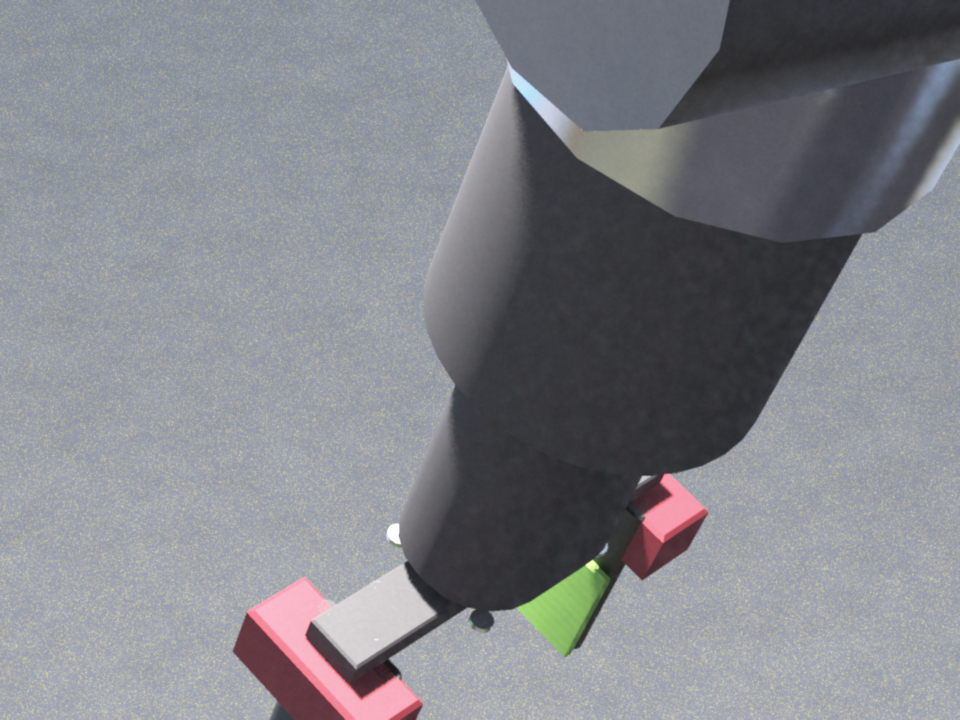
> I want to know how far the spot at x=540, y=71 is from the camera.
About 0.36 meters.
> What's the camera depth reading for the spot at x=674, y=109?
0.32 meters, roughly.
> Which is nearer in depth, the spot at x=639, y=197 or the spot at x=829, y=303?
The spot at x=639, y=197, it seems.
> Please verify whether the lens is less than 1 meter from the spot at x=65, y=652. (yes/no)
No.
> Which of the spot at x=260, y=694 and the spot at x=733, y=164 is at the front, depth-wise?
I'd say the spot at x=733, y=164.
